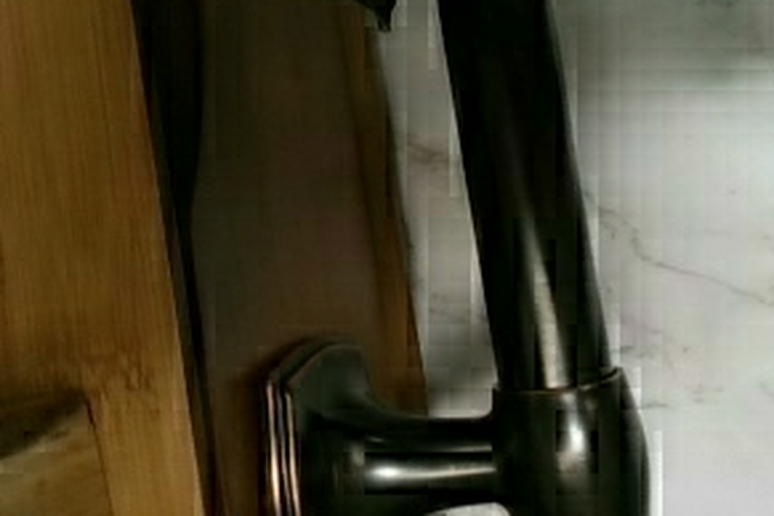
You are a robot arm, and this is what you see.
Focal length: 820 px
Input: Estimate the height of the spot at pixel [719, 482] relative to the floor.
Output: Measured up from the floor, the spot at pixel [719, 482] is at 0.0cm.
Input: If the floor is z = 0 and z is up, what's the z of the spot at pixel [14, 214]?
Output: The spot at pixel [14, 214] is 12.8cm above the floor.
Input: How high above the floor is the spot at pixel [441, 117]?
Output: The spot at pixel [441, 117] is 0.0cm above the floor.
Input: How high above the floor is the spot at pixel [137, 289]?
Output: Measured up from the floor, the spot at pixel [137, 289] is at 12.8cm.
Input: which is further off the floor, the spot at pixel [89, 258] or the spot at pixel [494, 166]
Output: Of the spot at pixel [89, 258] and the spot at pixel [494, 166], the spot at pixel [89, 258] is higher.
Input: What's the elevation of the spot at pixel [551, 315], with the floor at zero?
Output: Relative to the floor, the height of the spot at pixel [551, 315] is 8.3cm.
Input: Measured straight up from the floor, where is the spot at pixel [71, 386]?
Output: Measured up from the floor, the spot at pixel [71, 386] is at 12.9cm.
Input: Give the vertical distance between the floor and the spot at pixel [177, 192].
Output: The spot at pixel [177, 192] is 12.2cm above the floor.
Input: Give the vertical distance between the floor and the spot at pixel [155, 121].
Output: Measured up from the floor, the spot at pixel [155, 121] is at 12.6cm.
